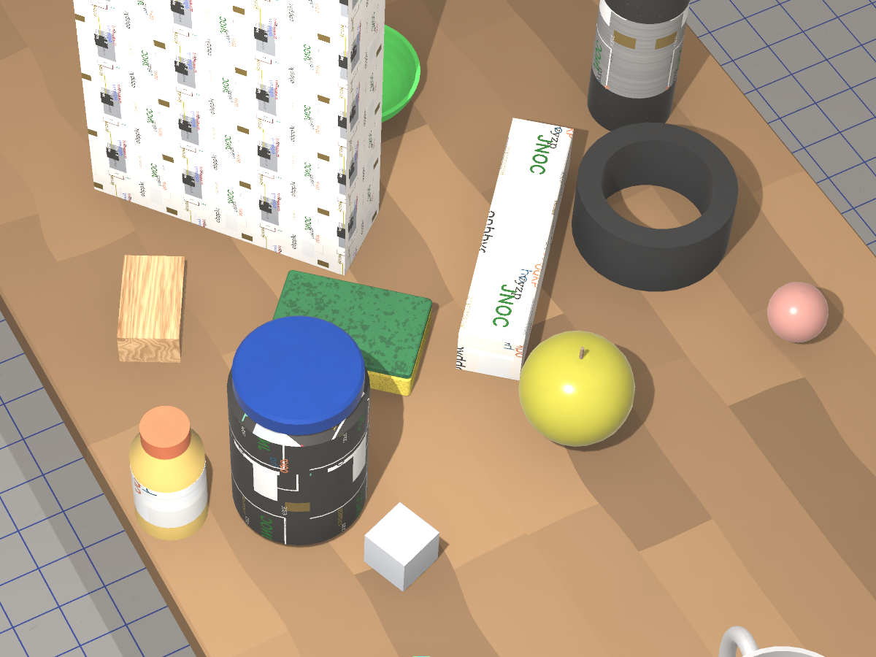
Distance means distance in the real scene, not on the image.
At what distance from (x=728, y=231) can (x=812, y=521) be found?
0.705 feet

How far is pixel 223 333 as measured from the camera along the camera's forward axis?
1.70m

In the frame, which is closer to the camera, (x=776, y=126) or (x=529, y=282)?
(x=529, y=282)

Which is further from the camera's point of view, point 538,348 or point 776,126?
point 776,126

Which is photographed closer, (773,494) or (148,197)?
(773,494)

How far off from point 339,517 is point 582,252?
0.28 m

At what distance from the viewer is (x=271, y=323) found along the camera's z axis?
60.45 inches

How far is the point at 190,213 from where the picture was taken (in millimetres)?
1742

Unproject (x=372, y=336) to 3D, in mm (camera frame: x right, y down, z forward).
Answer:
(-42, 5, 1669)

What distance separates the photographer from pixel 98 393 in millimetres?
1667

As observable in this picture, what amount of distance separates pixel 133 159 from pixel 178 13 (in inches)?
6.48

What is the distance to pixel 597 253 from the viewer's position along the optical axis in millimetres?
1725

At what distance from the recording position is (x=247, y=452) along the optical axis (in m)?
1.54

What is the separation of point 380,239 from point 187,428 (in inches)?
10.34

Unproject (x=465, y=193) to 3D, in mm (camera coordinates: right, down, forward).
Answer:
(19, -92, 1774)

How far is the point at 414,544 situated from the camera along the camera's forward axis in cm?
157.2

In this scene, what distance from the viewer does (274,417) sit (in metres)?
1.50
